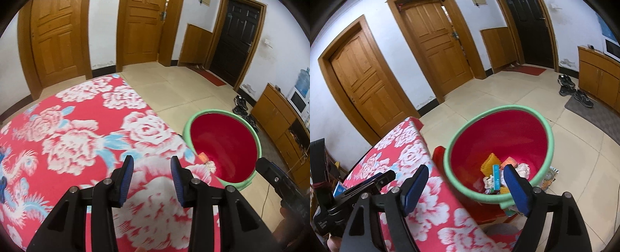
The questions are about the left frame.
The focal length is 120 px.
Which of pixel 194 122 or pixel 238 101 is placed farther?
pixel 238 101

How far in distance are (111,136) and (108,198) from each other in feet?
0.484

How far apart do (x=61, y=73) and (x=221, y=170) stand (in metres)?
2.044

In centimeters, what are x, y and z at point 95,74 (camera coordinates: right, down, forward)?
(-79.6, -73.5, 138.6)

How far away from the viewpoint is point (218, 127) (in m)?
0.368

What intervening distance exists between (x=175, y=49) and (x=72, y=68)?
166.9 centimetres

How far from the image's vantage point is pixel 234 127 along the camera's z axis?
13.04 inches

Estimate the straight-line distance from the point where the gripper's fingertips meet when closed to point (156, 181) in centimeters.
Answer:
5.0

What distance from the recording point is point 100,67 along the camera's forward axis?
4.437 feet

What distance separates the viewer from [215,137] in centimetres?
39.9

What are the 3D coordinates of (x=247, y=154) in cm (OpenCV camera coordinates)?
(29.6, 8.4, 28.4)

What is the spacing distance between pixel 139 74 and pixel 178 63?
3.005 ft

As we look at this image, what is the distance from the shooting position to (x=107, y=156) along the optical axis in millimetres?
173

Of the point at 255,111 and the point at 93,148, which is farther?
the point at 255,111

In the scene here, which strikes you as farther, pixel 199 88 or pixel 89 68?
pixel 199 88

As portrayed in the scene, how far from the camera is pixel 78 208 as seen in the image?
5.1 cm

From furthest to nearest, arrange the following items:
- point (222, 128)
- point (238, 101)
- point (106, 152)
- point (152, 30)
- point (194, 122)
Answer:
1. point (152, 30)
2. point (238, 101)
3. point (222, 128)
4. point (194, 122)
5. point (106, 152)

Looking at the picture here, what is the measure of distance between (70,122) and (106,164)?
128mm

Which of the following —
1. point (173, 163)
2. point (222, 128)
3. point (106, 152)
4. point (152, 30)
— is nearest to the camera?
point (173, 163)

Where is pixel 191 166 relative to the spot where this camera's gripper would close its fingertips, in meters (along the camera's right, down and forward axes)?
(0.061, 0.026, 0.049)

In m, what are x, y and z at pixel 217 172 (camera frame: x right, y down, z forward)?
(0.268, 0.185, 0.426)

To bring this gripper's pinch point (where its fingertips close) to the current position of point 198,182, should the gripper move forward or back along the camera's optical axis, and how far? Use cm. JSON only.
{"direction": "back", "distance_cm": 5.7}

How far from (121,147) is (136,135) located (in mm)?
35

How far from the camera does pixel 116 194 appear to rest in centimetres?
6.7

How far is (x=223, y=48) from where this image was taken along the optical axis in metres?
1.714

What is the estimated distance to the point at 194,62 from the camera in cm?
207.7

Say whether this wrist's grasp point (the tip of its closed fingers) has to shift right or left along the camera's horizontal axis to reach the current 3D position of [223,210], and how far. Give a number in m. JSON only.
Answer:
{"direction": "right", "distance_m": 0.045}
